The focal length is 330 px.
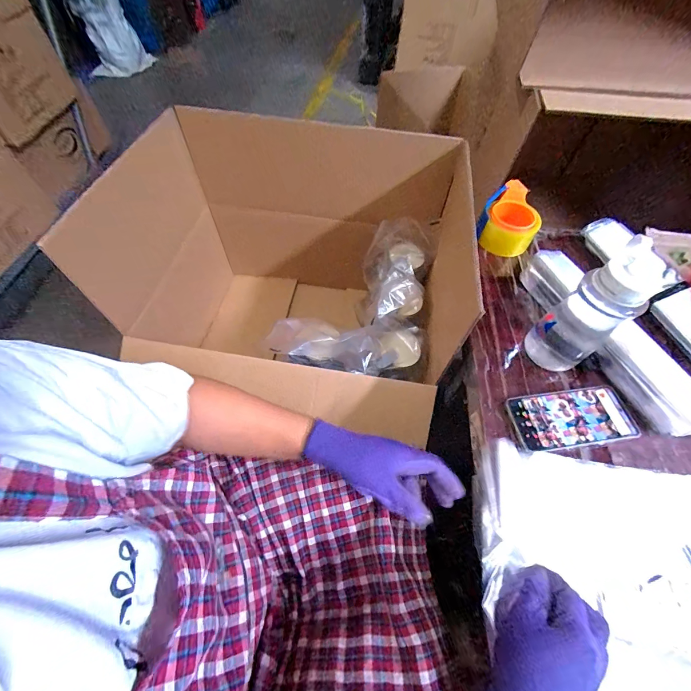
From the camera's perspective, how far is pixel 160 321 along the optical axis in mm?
1039

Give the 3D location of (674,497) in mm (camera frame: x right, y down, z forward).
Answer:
(412, 190, 411)

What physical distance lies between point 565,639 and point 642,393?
1.093ft

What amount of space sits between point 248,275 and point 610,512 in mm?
1064

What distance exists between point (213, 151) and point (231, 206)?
0.565 feet

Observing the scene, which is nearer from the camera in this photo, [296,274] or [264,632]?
[264,632]

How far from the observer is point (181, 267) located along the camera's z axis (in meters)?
1.021

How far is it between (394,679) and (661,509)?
1.228 feet

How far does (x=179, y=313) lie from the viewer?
41.05 inches

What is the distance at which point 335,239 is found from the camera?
39.51 inches

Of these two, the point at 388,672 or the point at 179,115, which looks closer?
the point at 388,672

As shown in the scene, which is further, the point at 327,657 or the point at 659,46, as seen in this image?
the point at 659,46

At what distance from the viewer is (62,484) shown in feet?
0.658

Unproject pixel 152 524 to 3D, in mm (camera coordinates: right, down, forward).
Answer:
(-144, 133, 245)

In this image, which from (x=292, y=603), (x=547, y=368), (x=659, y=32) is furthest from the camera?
(x=659, y=32)

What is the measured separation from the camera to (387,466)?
366 mm

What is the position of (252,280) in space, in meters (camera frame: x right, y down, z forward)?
(-0.315, -0.222, 1.117)

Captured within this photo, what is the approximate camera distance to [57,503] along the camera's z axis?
193 millimetres

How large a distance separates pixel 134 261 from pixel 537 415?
3.663ft

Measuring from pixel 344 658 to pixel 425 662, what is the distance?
0.301 feet

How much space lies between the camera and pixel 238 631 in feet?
1.038

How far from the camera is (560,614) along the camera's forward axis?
29.6 cm

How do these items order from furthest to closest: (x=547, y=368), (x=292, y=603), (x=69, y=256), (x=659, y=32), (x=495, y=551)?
(x=69, y=256)
(x=659, y=32)
(x=547, y=368)
(x=292, y=603)
(x=495, y=551)
